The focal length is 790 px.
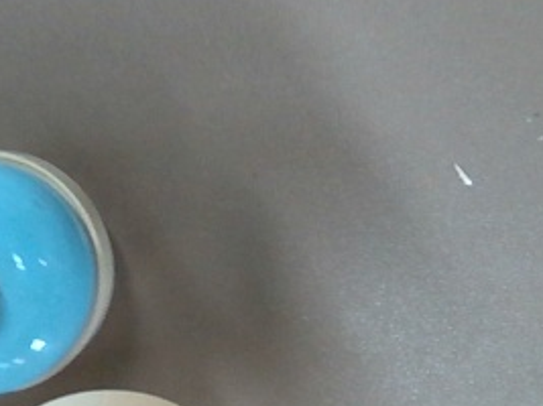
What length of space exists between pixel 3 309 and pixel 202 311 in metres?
0.056

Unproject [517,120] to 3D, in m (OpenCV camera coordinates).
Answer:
(0.060, -0.020, 0.208)

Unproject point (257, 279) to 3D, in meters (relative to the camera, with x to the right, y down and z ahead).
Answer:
(-0.004, 0.020, 0.206)

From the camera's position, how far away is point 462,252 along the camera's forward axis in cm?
20.7

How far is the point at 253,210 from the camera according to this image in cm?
20.6

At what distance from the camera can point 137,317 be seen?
0.205 m

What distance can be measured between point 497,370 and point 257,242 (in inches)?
2.70

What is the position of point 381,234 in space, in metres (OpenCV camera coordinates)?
(0.027, 0.008, 0.207)

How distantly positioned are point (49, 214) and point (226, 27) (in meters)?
0.068

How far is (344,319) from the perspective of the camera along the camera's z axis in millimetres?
207

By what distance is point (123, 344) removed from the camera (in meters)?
0.205

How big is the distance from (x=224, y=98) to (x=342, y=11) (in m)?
0.037

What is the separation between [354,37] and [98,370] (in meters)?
0.109

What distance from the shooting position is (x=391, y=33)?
0.678ft

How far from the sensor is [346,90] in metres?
0.206

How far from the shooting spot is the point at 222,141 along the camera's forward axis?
20.5 cm

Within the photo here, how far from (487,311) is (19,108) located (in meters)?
0.132

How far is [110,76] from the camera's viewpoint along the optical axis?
20.5 cm
